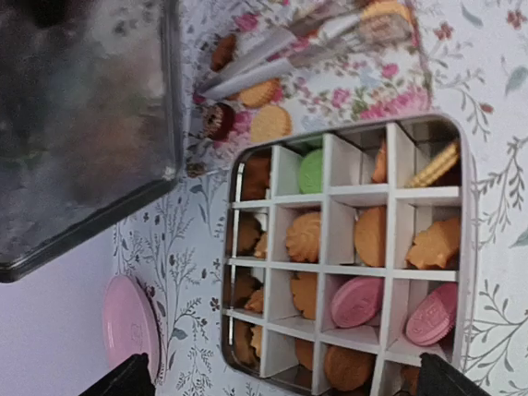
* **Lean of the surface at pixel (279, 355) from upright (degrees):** 16
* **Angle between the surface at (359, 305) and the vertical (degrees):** 62
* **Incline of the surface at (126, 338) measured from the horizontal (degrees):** 4
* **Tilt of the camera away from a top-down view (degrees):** 44
